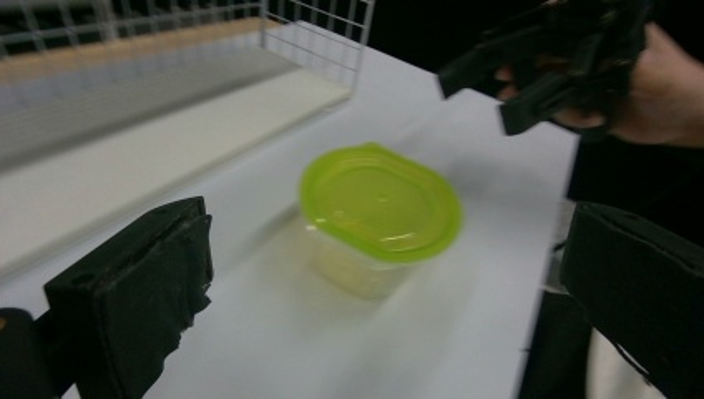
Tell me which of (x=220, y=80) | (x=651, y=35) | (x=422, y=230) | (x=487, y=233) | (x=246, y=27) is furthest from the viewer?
(x=246, y=27)

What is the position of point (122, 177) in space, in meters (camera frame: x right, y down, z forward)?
(-0.170, -0.017, 0.265)

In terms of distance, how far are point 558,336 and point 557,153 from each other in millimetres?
296

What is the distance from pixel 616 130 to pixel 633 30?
0.301 feet

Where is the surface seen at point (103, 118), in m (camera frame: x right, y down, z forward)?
(-0.215, -0.070, 0.310)

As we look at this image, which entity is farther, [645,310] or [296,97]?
[296,97]

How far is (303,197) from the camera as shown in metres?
0.216

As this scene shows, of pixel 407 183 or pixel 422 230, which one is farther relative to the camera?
pixel 407 183

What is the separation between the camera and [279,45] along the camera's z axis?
526 mm

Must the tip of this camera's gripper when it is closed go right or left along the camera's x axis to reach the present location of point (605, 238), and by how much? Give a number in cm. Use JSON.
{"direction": "right", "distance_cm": 4.4}

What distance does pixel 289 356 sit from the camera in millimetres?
206

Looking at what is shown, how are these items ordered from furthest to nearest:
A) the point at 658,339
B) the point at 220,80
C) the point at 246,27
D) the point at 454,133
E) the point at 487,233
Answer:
1. the point at 246,27
2. the point at 454,133
3. the point at 220,80
4. the point at 487,233
5. the point at 658,339

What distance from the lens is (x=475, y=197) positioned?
360mm

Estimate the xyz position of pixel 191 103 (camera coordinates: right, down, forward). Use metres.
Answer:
(-0.159, -0.095, 0.356)

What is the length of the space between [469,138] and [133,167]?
1.187 feet

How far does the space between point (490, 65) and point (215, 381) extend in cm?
28.6

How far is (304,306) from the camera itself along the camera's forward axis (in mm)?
232

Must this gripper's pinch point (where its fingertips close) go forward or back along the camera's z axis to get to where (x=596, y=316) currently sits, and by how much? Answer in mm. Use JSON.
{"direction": "back", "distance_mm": 35}

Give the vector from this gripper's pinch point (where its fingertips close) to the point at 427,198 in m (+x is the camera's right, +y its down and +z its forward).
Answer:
(0.042, -0.008, 0.131)

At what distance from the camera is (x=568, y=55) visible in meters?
0.253

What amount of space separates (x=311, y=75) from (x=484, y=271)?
319mm

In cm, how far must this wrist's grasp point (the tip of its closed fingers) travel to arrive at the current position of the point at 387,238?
9.7

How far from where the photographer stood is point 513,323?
254mm

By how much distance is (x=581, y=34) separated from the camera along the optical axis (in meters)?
0.235

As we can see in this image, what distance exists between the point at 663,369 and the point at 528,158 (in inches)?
16.41

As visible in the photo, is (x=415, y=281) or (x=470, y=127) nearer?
(x=415, y=281)

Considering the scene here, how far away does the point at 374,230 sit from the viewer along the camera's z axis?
21.2cm
